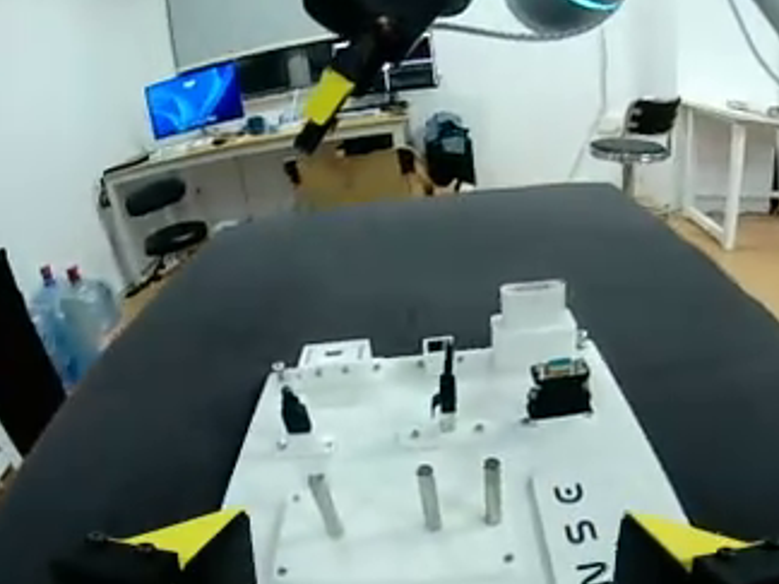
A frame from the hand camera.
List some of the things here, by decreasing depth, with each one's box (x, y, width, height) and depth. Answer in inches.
computer monitor: [147, 62, 96, 77]; 103.0 in
black stool: [125, 178, 84, 108]; 77.0 in
water bottle: [63, 267, 57, 106]; 65.0 in
water bottle: [29, 264, 53, 123]; 62.9 in
black connector: [281, 387, 32, 48]; 11.6 in

